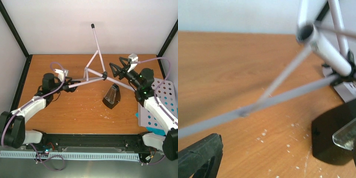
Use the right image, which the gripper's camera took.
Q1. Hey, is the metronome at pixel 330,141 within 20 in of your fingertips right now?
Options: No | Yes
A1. Yes

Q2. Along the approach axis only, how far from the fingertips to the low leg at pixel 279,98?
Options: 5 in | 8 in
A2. 5 in

